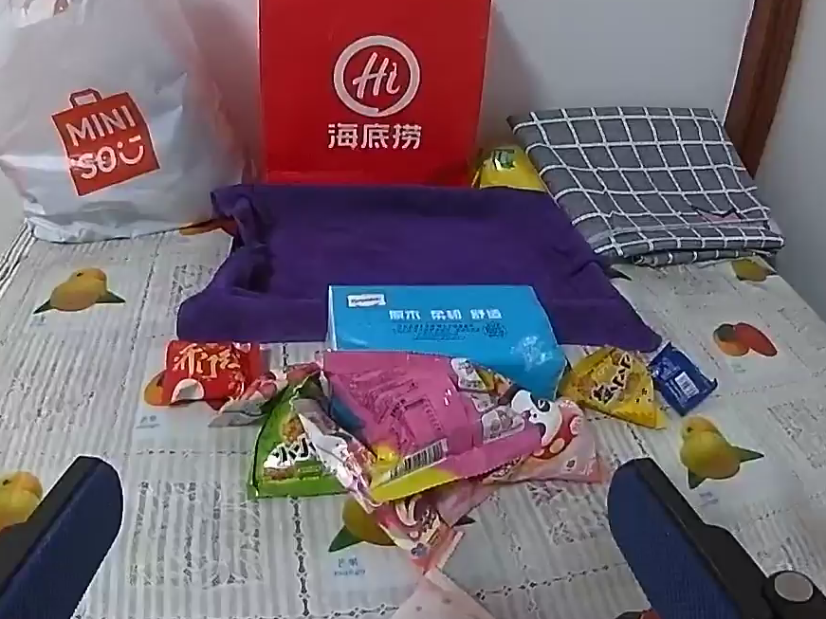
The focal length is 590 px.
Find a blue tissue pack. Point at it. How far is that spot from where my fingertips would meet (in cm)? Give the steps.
Where the fingertips would meet: at (365, 448), depth ≈ 13.1 cm
Blue tissue pack: at (444, 331), depth ≈ 38.2 cm
Forward = object depth - fingertip depth = 38.2 - 13.1 = 25.1 cm
Right of the fingertips ≈ 5.2 cm
Down from the fingertips ≈ -1.2 cm
Distance = sqrt(forward^2 + right^2 + down^2) = sqrt(25.1^2 + 5.2^2 + (-1.2)^2) = 25.7 cm
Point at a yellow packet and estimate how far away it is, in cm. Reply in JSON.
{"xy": [619, 388], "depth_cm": 38.7}
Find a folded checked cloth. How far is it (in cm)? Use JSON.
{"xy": [648, 184], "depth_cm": 64.5}
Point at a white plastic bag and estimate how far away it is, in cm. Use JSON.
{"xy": [93, 94], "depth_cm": 46.7}
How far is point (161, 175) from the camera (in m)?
0.53
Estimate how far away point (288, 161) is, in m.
0.59
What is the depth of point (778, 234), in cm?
62.3
